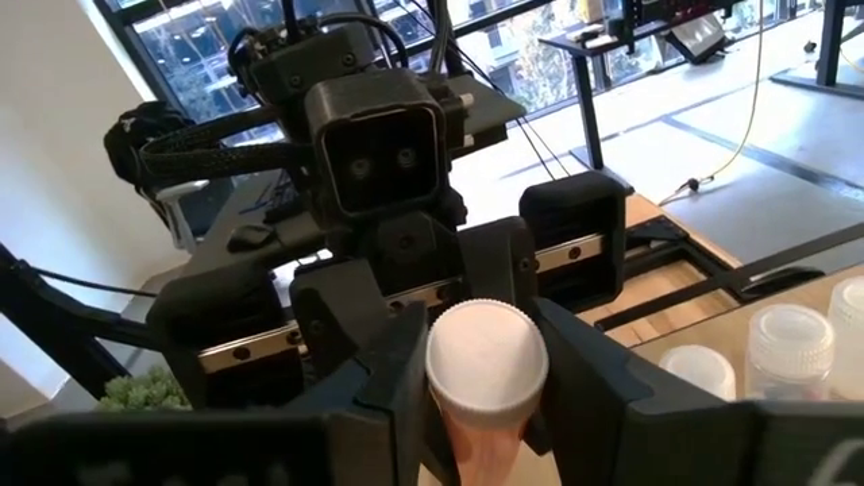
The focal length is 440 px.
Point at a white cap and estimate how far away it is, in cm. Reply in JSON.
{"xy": [488, 359], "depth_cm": 8.9}
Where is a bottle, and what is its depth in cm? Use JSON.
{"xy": [790, 343], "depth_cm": 20.2}
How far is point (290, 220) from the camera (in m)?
0.94
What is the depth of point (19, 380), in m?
2.27
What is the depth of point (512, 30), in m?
3.29
